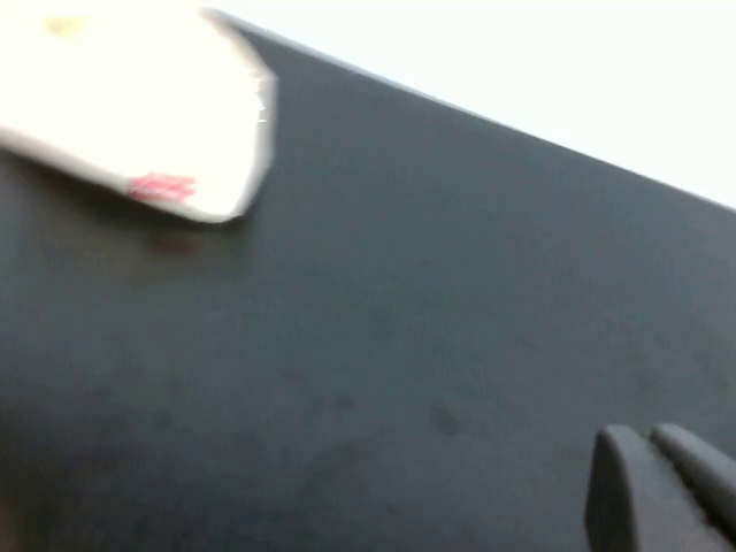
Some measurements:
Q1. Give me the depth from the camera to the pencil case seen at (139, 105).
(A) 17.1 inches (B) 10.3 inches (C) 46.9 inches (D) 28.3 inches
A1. (A) 17.1 inches

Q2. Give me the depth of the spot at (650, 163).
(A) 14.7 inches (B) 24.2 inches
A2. (B) 24.2 inches

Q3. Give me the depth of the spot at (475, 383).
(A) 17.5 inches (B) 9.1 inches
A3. (A) 17.5 inches

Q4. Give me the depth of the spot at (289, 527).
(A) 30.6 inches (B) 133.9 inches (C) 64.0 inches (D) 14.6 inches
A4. (D) 14.6 inches

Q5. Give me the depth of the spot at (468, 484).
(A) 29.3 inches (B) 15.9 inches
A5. (B) 15.9 inches

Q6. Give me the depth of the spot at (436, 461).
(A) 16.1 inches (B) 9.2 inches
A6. (A) 16.1 inches

